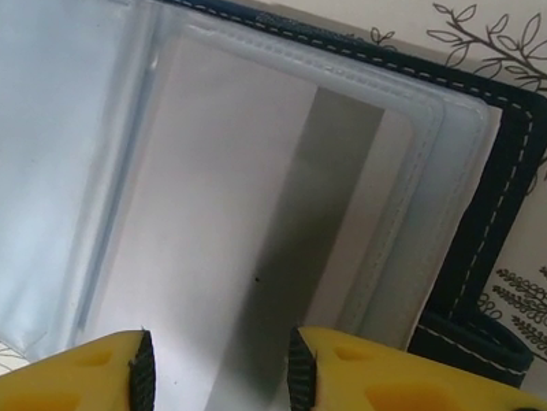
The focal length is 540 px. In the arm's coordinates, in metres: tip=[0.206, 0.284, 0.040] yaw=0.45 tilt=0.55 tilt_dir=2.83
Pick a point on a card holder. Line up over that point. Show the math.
Card holder: pixel (513, 163)
Going straight down, the gripper lands at: (254, 319)
Error right in the image ≈ 0.047 m
Error up in the image ≈ 0.032 m
Image right, in the arm's axes = (cos(yaw), sin(yaw)) = (cos(0.45), sin(0.45)) = (0.900, 0.435)
Image up, in the arm's axes = (-sin(yaw), cos(yaw)) = (-0.435, 0.900)
Move = error right · image right + error up · image up = 0.047 · (0.900, 0.435) + 0.032 · (-0.435, 0.900) = (0.028, 0.049) m
Goal = tip + move = (0.206, 0.284) + (0.028, 0.049) = (0.234, 0.333) m
Distance to move = √(0.028² + 0.049²) = 0.056 m
Lined up to begin with (within 0.02 m)? 0.056 ≥ 0.02, so no
